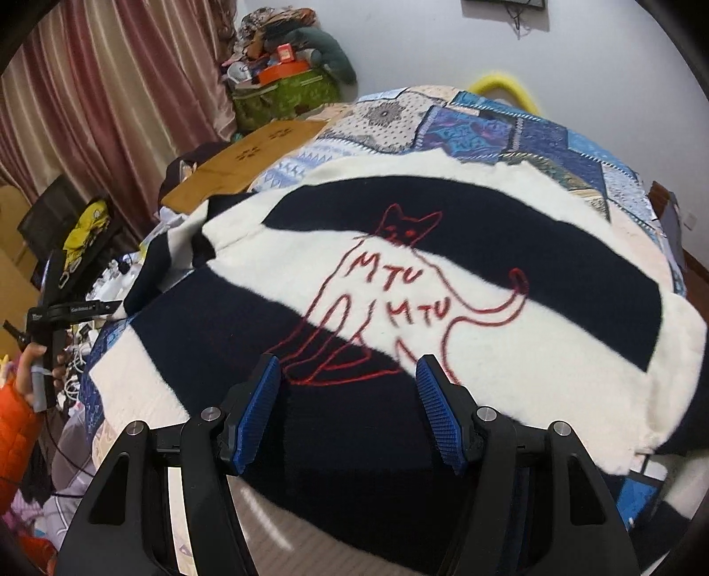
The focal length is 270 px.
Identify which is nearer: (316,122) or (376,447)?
(376,447)

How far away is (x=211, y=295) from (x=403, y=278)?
0.505 ft

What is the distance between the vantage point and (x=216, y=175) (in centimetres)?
63.6

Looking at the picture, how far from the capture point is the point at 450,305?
0.557ft

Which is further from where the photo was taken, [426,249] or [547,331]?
[426,249]

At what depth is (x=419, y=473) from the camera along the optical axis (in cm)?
8.9

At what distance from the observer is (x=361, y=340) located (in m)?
0.155

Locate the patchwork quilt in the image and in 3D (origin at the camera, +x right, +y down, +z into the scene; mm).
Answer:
(510, 129), at (355, -358, 433)

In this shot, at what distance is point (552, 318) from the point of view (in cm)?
14.5

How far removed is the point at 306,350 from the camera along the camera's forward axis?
0.496 ft

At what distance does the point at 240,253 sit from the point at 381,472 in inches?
9.20

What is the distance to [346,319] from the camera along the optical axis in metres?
0.168

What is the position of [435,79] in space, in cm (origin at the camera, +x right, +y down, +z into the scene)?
(45.9, -109.5, 102.3)

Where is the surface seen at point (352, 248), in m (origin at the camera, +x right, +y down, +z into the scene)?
(0.006, -0.036, 0.214)

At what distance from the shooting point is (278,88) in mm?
1113

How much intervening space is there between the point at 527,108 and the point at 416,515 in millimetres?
1459

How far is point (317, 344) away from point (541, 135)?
24.51 inches

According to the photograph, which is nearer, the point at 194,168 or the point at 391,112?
the point at 391,112
